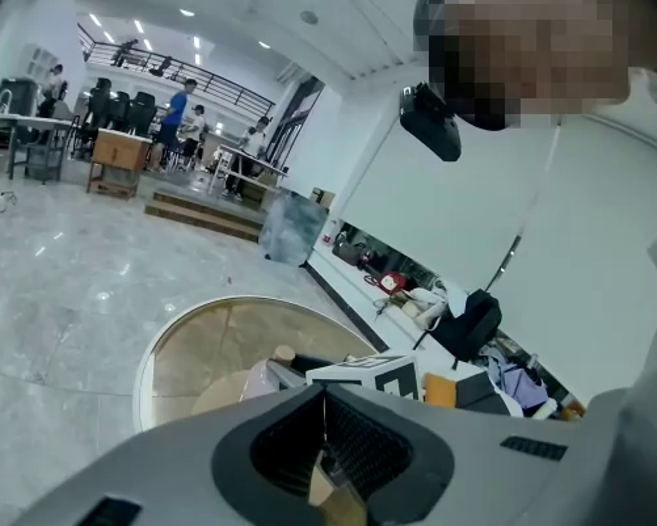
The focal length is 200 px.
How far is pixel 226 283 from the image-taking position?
4.305ft

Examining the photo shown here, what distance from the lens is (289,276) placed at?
2.00 meters

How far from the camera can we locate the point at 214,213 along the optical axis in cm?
237.8

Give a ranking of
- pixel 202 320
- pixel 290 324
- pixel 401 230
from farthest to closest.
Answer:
pixel 401 230 > pixel 290 324 > pixel 202 320

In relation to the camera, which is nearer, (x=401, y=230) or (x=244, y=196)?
(x=401, y=230)

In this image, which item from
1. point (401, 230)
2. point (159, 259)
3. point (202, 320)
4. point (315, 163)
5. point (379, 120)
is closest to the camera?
point (202, 320)

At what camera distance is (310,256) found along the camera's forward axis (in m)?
2.42

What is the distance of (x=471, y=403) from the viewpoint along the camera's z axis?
707 millimetres

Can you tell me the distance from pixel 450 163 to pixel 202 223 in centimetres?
262.1

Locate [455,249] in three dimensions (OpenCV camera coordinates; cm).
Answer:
(99.8, -12.2, 142.9)

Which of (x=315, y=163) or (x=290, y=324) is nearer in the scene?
(x=290, y=324)

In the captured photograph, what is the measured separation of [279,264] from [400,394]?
216.2 cm

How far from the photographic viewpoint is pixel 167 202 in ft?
6.47

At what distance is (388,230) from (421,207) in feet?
1.23

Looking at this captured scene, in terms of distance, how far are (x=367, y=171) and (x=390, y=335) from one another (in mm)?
1878

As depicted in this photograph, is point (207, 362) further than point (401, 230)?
No

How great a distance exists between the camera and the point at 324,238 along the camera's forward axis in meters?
2.38

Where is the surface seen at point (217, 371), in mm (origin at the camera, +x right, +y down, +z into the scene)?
(-306, 293, 445)

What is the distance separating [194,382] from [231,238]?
6.956ft

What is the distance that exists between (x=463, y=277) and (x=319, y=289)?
53.54 inches

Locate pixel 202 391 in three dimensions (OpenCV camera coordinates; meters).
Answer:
(-0.319, 0.318, 0.382)

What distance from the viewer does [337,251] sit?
211.1cm

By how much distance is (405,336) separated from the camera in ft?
4.27
